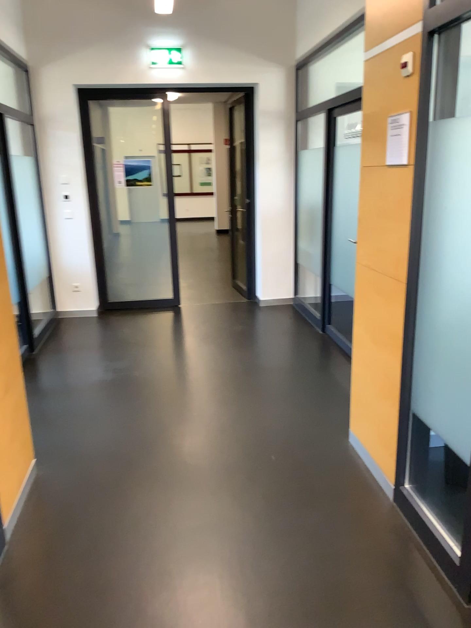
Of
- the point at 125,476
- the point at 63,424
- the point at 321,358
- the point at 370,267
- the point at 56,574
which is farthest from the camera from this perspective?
the point at 321,358

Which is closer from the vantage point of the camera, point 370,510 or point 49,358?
point 370,510

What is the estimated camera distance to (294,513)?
247cm

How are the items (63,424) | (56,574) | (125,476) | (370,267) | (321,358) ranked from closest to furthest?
(56,574) < (370,267) < (125,476) < (63,424) < (321,358)

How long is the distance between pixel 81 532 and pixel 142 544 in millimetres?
306

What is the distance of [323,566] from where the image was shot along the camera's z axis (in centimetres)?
213

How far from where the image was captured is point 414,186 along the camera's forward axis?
6.97 feet

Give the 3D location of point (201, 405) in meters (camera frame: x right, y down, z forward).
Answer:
(-0.23, 0.68, 3.62)

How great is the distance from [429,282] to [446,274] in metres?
0.12

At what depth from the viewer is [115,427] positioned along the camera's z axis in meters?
3.33

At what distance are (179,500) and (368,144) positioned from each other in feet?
6.23

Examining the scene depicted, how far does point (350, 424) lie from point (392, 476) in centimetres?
33

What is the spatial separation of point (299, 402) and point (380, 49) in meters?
2.28

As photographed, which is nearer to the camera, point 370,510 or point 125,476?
point 370,510

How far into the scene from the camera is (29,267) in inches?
180

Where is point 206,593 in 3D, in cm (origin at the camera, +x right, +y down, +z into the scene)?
(-11, 110, 200)

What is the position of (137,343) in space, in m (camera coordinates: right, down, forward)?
(-0.90, 0.34, 4.82)

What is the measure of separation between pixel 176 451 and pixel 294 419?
0.81 m

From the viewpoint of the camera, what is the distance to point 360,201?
2383 mm

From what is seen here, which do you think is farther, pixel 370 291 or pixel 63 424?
pixel 63 424

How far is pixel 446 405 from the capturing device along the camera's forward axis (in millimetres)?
2170

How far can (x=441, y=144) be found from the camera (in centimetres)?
206

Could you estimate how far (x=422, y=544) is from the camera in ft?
7.23
